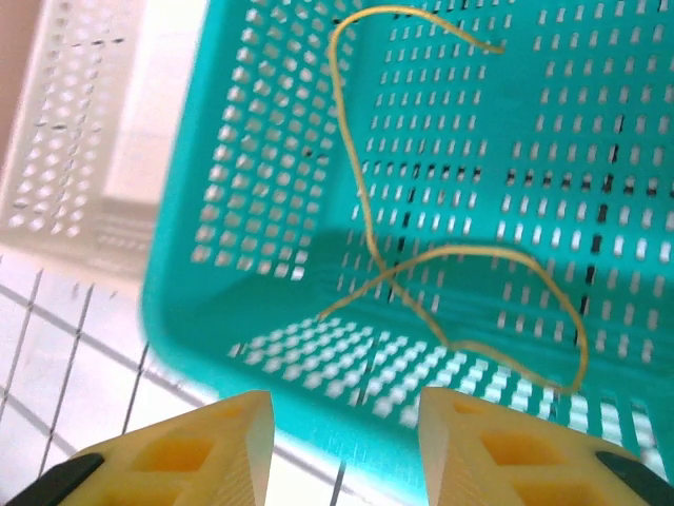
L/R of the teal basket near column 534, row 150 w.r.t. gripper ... Right
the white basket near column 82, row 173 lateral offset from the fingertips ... Left 244 mm
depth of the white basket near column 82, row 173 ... 390 mm
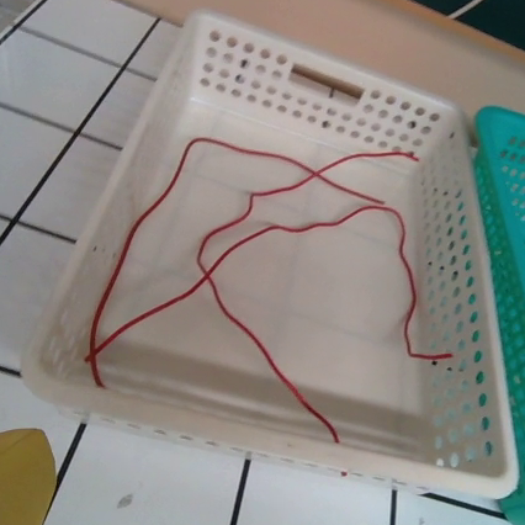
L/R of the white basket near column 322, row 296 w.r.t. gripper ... Right
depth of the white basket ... 379 mm
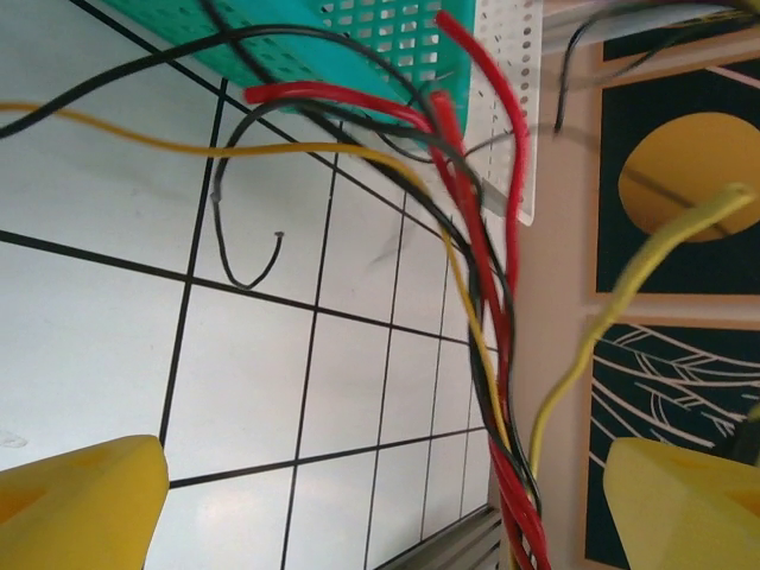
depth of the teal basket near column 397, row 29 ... 270 mm
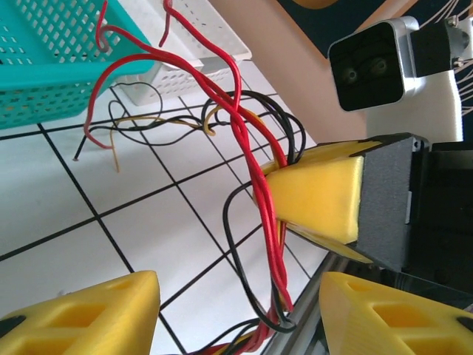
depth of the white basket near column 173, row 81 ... 367 mm
